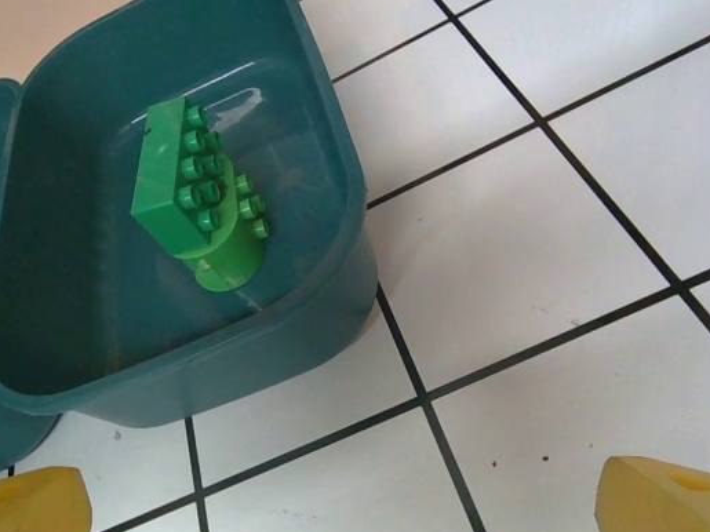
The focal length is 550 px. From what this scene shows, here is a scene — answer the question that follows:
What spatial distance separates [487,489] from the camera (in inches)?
7.21

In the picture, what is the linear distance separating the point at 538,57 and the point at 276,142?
0.142 meters

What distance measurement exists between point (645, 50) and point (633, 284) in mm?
124

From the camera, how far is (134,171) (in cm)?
33.2

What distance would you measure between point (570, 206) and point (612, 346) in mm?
64

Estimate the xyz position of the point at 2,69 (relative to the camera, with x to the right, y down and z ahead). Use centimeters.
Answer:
(-29.5, -16.4, 44.4)

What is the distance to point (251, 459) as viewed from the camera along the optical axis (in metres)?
0.215

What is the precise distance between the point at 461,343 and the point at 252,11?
0.230m

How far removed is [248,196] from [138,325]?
85 millimetres

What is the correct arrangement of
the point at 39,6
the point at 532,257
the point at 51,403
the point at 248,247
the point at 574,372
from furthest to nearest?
the point at 39,6 > the point at 248,247 > the point at 532,257 > the point at 574,372 > the point at 51,403

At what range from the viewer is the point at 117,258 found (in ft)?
0.965

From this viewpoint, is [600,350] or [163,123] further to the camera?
[163,123]

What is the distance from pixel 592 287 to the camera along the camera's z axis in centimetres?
20.9

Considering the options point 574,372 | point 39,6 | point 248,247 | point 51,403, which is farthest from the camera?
point 39,6

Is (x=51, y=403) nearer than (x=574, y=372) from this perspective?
Yes

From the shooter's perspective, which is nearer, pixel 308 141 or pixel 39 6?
pixel 308 141

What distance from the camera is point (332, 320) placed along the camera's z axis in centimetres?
19.5

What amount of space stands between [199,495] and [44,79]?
249 millimetres

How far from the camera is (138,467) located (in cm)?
23.0

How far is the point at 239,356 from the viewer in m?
0.181

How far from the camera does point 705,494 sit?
7.5cm

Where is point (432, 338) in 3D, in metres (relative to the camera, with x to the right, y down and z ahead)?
(0.031, 0.029, 0.219)

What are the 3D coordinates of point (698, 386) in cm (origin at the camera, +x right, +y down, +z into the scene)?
(11.2, 3.9, 18.0)
